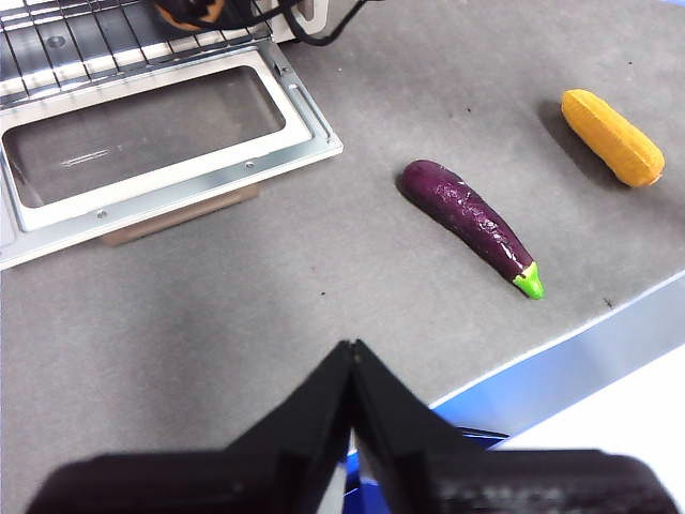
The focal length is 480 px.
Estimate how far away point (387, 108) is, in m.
0.520
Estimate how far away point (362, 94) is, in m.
0.523
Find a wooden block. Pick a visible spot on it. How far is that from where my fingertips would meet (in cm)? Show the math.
Where the fingertips would meet: at (354, 374), depth ≈ 12.3 cm
Wooden block: at (148, 227), depth ≈ 41.8 cm
Ahead = object depth − fingertip depth = 41.8 − 12.3 = 29.5 cm
Right of the fingertips ≈ -17.4 cm
Down from the fingertips ≈ -5.6 cm
Total distance = √(ahead² + right² + down²) = √(29.5² + (-17.4)² + (-5.6)²) = 34.7 cm
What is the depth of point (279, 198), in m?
0.454
